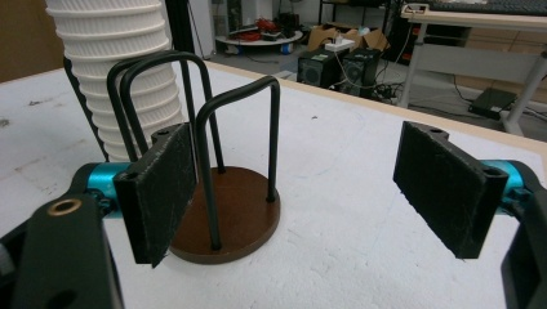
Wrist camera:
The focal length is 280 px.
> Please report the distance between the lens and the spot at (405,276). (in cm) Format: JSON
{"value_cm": 20.1}
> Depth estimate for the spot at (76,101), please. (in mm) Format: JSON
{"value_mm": 451}
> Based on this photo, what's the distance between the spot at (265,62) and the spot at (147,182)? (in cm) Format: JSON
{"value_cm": 280.4}
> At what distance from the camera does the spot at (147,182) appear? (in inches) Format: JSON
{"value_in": 2.9}
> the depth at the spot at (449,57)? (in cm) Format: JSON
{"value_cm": 157.8}
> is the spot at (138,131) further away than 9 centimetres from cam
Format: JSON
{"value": true}
